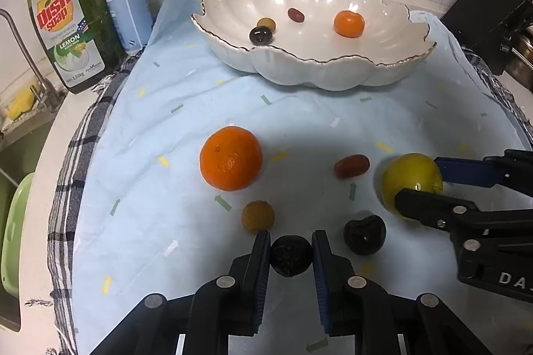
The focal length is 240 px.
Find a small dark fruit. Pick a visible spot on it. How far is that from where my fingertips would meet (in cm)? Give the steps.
Where the fingertips would meet: pixel (289, 238), depth: about 13.1 cm
Small dark fruit: pixel (290, 251), depth: about 11.2 cm
Forward = object depth - fingertip depth = 11.2 - 13.1 = -1.9 cm
Right of the fingertips: about 0.0 cm
Down from the fingertips: about 0.2 cm
Total distance = sqrt(forward^2 + right^2 + down^2) = sqrt((-1.9)^2 + 0.0^2 + 0.2^2) = 1.9 cm
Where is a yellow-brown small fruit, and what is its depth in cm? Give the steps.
Location: (257, 214)
Edge pixels: (241, 221), (273, 211)
Size in pixels = sqrt((273 - 241)^2 + (221 - 211)^2) = 34 px
Real size: about 2.2 cm
Distance = focal length * real size / size in pixels = 240 * 2.2 / 34 = 15.5 cm
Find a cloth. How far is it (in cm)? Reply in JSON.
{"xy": [153, 228], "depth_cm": 15.3}
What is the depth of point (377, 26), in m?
0.284
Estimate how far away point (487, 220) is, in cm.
8.0
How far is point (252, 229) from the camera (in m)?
0.150
